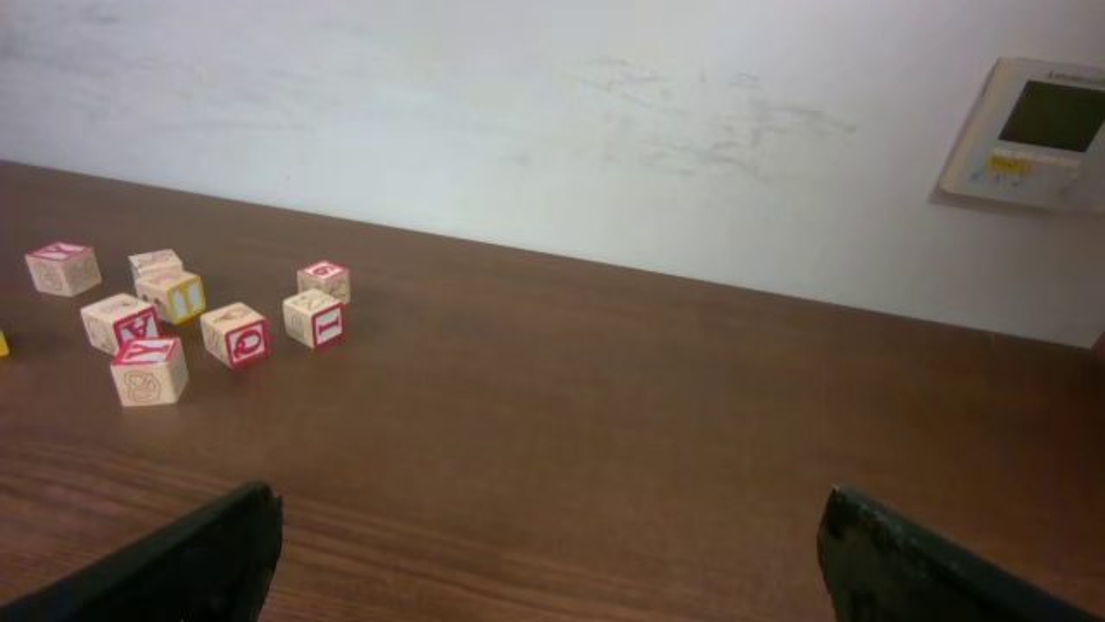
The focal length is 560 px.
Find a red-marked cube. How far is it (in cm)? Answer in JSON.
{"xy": [233, 334], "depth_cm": 37.4}
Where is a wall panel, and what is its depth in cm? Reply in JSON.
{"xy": [1036, 128], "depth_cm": 51.7}
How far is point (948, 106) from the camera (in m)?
0.520
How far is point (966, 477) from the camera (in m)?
0.389
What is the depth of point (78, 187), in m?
0.621
